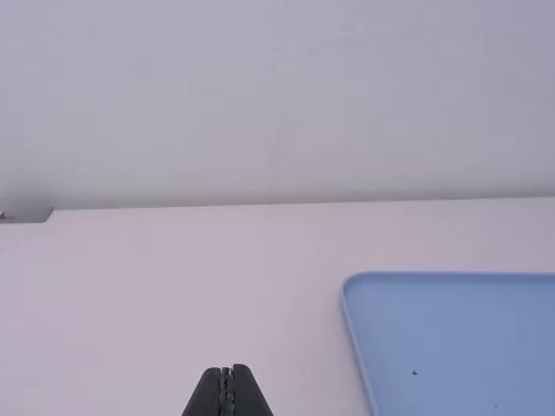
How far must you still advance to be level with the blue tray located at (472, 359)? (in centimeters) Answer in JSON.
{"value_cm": 20.0}
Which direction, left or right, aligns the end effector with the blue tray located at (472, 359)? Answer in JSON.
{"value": "right"}
